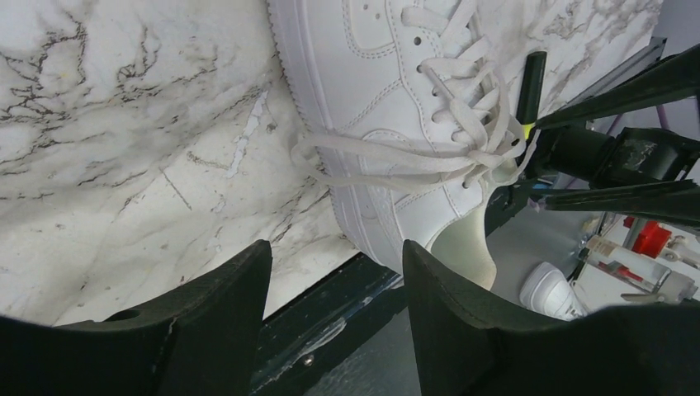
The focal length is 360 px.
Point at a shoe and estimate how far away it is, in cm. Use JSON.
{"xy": [397, 84], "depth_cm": 18.0}
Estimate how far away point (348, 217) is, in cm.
26.6
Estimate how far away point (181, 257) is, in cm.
22.0
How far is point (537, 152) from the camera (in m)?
0.46
